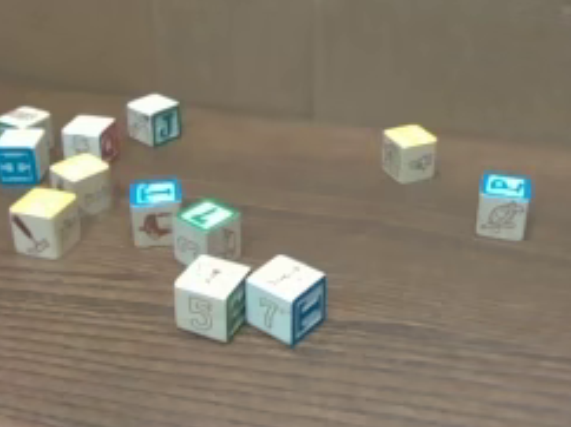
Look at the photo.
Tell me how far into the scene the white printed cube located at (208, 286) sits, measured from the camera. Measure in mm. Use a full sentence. From the lens, the white printed cube located at (208, 286) is about 392 mm away.
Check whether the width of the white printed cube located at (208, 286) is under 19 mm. no
